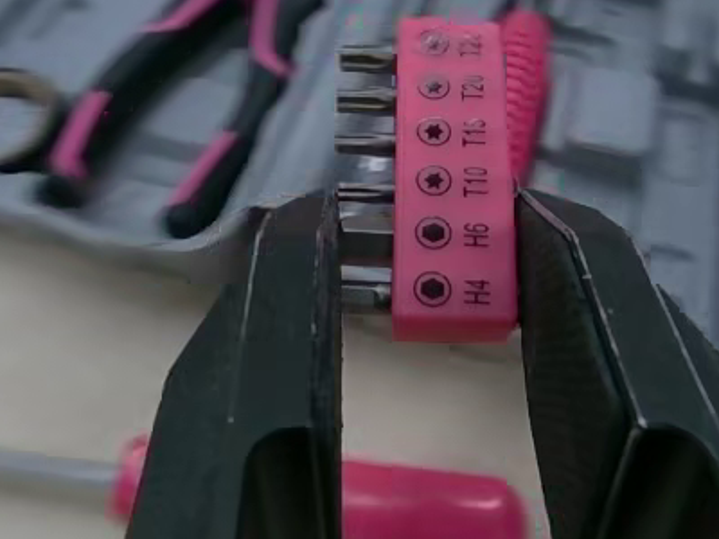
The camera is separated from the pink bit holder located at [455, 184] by 92 millimeters.
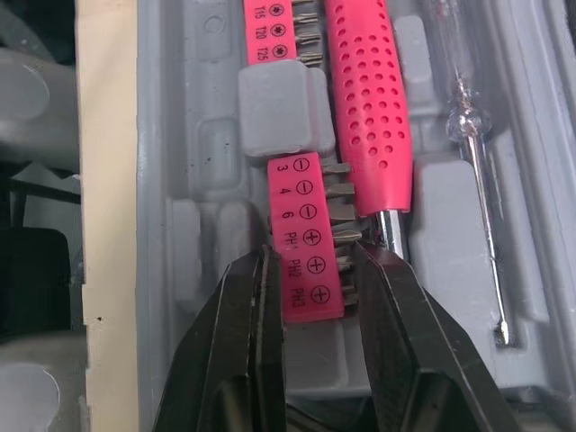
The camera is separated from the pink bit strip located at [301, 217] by 97 millimeters.
